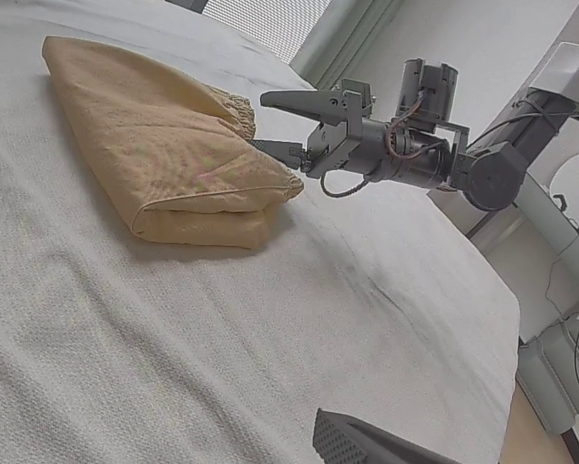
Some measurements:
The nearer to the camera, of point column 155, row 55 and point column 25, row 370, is point column 25, row 370.
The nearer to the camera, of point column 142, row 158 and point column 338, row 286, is point column 142, row 158.
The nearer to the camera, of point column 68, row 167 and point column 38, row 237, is point column 38, row 237.
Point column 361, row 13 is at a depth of 181.8 centimeters.
